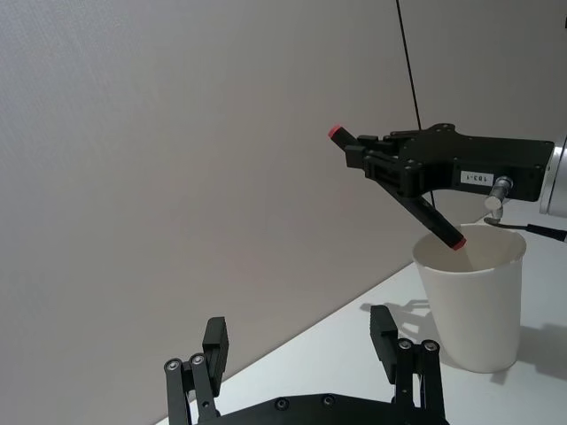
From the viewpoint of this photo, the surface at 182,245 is 34 cm away.
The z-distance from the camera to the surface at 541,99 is 60 cm.
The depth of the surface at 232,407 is 35 cm.
